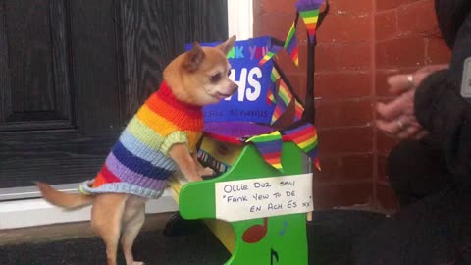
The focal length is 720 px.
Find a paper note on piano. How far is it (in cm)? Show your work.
Location: (264, 197)
Endpoints: (216, 202), (311, 191)
Size in the image = √((311 − 216)² + (202 − 191)²) = 96 px
True size ≈ 15.0 cm
Depth = focal length × true size ÷ size in the image = 720 × 15.0 ÷ 96 = 112.5 cm
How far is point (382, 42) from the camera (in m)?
1.485
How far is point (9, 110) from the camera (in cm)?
144.9
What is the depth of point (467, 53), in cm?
83.4
